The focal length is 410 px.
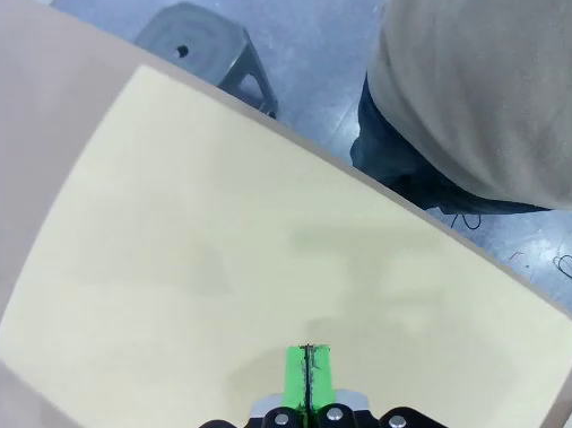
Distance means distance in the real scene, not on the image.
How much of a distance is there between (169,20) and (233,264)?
83.8 cm

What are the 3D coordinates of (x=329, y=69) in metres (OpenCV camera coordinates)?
(0.130, -0.447, 1.214)

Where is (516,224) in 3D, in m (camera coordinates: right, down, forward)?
(0.742, 0.024, 1.193)

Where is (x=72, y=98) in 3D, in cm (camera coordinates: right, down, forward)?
(-23.0, -12.7, 39.5)

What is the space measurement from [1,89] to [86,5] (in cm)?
130.8

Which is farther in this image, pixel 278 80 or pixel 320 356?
pixel 278 80

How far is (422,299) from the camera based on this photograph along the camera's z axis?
19.4cm

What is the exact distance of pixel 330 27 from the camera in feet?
4.045

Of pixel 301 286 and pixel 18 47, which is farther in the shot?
pixel 18 47

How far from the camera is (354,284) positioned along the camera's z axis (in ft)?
0.647

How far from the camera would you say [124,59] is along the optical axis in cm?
38.6

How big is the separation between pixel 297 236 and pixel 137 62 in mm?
290

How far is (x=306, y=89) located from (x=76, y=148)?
92.9 centimetres

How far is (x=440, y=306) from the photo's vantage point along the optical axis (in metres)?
0.193

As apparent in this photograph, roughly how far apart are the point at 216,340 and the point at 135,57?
31.6cm

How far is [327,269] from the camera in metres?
0.199

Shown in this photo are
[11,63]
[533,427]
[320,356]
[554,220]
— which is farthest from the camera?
[554,220]

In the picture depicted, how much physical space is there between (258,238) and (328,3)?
1272 millimetres

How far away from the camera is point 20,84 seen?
42.1 centimetres

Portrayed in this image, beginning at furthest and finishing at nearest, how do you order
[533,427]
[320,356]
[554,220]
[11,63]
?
[554,220] > [11,63] > [533,427] > [320,356]

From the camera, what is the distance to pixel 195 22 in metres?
0.842

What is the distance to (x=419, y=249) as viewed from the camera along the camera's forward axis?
0.198 m

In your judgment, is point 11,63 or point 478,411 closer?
point 478,411
